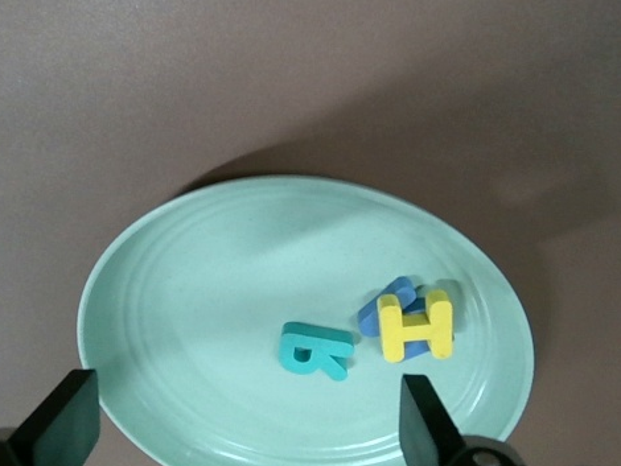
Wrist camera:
Q1. Relative to my gripper, is the mint green plate at x=189, y=299 on the left or the right?
A: right B: left
A1. B

Q2. Where does the mint green plate at x=189, y=299 lie vertically with respect to the gripper's line of approach, according to the wrist camera in centimetres?
A2. up 1.2 centimeters

Q3. How far from the camera would you say the mint green plate at x=189, y=299 is?
A: 34.2 centimeters B: 24.2 centimeters
A3. B

